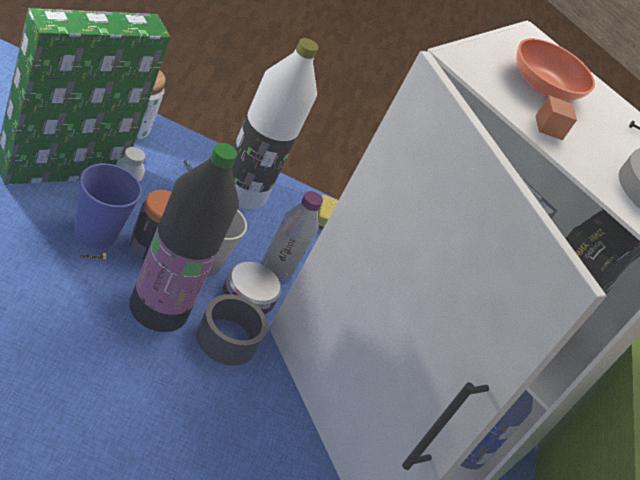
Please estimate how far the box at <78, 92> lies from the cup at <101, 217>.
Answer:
0.18 meters
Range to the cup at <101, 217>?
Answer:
1.41 meters
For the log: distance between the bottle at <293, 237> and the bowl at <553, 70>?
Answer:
0.47 meters
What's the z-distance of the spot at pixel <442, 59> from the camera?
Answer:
1.16 meters
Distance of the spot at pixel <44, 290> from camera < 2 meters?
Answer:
yes
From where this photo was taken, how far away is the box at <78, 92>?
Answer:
1.41 meters
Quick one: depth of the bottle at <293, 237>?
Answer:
1.49 meters
